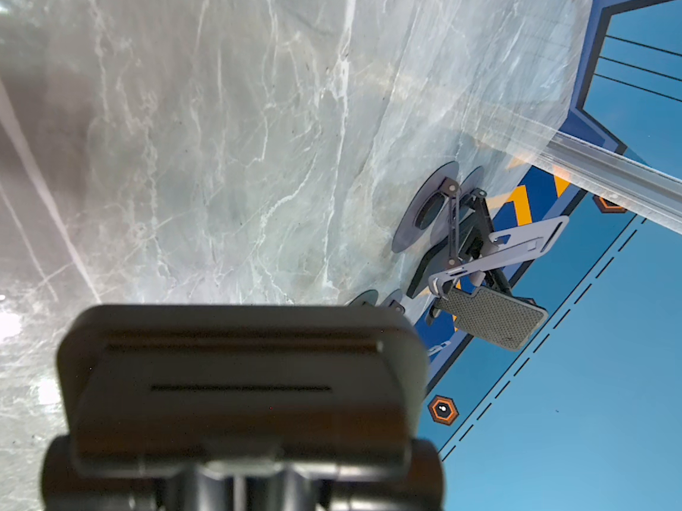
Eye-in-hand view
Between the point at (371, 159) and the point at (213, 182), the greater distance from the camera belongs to the point at (371, 159).
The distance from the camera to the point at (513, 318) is 473 millimeters.
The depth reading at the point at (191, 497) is 60 millimeters.
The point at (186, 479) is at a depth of 58 millimeters.
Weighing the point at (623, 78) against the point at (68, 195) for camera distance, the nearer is the point at (68, 195).
